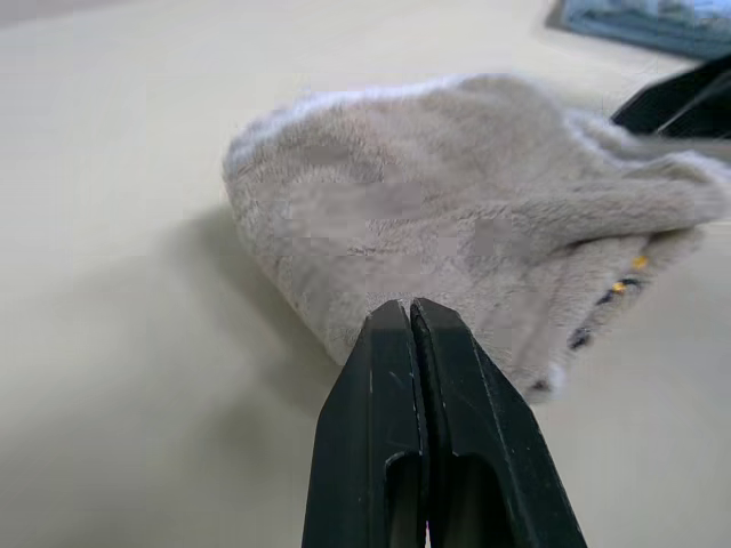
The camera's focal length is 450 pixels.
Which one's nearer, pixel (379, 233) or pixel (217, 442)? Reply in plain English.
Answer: Pixel (217, 442).
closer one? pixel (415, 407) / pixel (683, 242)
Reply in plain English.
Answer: Pixel (415, 407) is nearer the lens.
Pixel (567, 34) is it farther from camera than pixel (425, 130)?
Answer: yes
